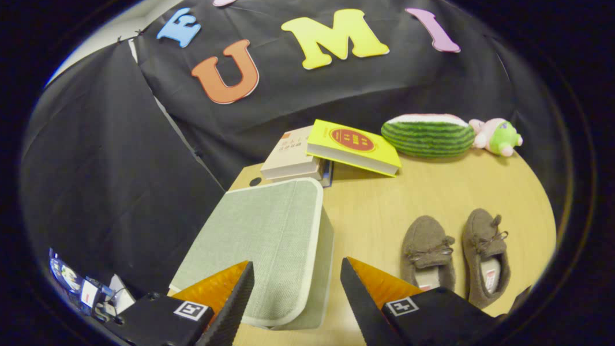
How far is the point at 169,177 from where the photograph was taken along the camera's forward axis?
760mm

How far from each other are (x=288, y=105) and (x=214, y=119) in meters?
0.37

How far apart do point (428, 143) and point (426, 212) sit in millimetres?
231

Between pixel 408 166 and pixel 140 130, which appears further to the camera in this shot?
pixel 140 130

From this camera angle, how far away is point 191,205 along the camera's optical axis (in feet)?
2.88

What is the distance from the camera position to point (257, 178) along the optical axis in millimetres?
756

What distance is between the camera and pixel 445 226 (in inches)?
11.18

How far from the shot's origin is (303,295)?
138mm

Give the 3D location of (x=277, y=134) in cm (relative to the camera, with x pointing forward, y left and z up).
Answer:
(80.3, 12.9, 19.6)

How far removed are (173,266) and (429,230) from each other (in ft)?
3.85

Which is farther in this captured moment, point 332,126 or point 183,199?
point 183,199

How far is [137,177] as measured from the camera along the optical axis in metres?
0.59

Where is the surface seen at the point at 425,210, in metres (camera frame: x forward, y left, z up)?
(0.342, -0.263, -0.090)

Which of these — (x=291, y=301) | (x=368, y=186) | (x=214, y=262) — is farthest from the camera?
(x=368, y=186)

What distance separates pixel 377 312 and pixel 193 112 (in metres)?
1.00

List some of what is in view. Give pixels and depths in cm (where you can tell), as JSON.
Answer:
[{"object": "table", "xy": [381, 205], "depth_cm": 41.2}, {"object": "box", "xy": [265, 245]}]

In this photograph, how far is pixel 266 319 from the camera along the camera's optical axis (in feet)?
0.39

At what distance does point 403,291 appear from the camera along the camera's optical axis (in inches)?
2.97
